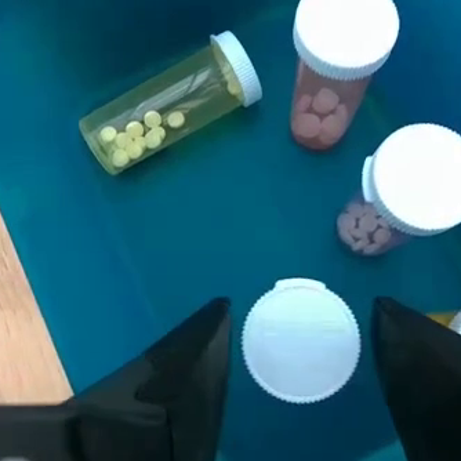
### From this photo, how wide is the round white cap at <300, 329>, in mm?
about 25 millimetres

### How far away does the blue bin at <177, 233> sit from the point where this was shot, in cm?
about 17 centimetres

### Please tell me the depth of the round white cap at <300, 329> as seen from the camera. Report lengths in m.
about 0.10 metres

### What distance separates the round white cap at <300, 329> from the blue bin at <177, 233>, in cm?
about 8 centimetres

